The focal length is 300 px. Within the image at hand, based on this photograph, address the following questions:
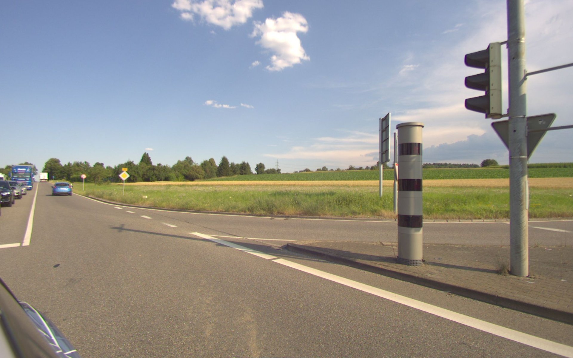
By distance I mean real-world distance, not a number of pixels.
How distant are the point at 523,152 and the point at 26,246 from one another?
10148 mm

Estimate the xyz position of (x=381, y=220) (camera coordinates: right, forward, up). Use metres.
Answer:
(4.00, 11.96, -1.66)

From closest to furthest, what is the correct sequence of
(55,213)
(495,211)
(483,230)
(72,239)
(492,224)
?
(72,239) < (483,230) < (492,224) < (495,211) < (55,213)

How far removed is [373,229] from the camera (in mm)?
9644

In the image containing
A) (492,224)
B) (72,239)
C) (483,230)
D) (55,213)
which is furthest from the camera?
(55,213)

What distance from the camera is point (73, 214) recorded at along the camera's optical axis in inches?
560

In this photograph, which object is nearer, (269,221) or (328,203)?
(269,221)

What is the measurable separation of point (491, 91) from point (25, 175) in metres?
63.7

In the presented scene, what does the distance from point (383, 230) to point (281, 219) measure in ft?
14.4

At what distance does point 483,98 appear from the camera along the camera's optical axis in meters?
4.74

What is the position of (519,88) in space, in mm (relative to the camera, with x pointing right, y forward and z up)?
(3583, 4489, 1312)

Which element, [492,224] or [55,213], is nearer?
[492,224]

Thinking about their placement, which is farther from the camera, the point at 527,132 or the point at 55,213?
the point at 55,213

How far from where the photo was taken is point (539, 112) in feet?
14.6

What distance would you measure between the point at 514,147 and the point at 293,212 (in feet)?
30.8

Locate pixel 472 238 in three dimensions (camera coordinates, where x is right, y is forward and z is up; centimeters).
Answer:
(510, 797, -158)

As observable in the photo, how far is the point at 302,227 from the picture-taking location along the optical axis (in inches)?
403

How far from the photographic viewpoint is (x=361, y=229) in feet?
31.5

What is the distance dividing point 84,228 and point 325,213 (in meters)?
9.07

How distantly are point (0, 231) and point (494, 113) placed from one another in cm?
1316

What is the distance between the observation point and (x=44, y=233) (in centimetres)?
879

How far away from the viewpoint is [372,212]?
13.6 metres

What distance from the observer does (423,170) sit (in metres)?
4.95
